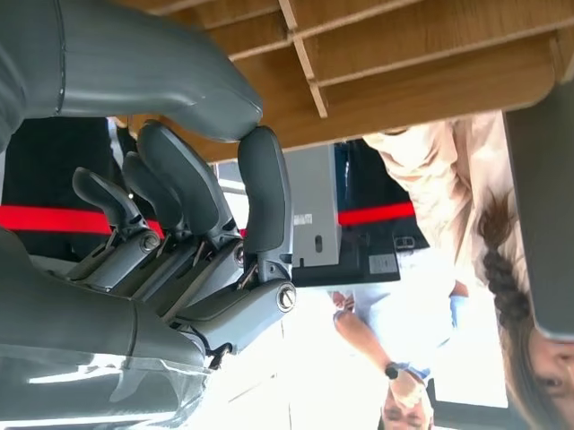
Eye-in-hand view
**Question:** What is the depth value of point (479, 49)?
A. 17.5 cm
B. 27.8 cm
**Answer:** A.

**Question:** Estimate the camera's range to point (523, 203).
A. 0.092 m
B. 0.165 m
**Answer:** B.

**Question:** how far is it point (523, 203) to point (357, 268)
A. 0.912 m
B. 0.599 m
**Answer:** A.

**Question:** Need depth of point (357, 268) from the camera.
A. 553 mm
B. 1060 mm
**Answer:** B.

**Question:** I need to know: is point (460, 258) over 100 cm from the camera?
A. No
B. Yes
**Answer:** A.

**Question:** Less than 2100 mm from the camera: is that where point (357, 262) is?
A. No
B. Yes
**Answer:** B.

